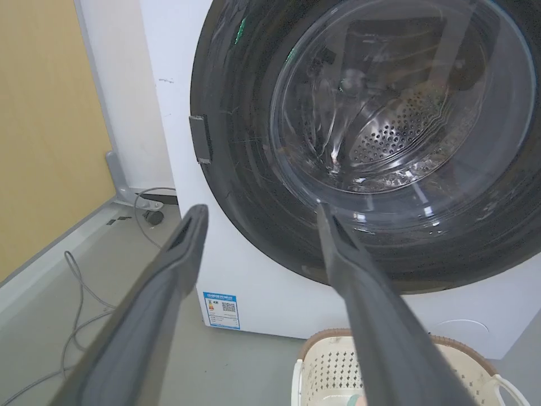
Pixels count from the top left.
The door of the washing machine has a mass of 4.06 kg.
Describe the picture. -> Two dark gripper fingers point towards a white front-loading washing machine with a round dark-rimmed door, with a pale basket below it and a grey cable on the floor to the left.
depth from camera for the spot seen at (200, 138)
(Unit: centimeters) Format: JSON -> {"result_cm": 34.2}
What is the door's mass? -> The door has a mass of 4.06 kg.
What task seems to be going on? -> The gripper seems to be doing a laundry task.
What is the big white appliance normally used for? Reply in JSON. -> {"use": "washing clothes"}
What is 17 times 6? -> It's 102.
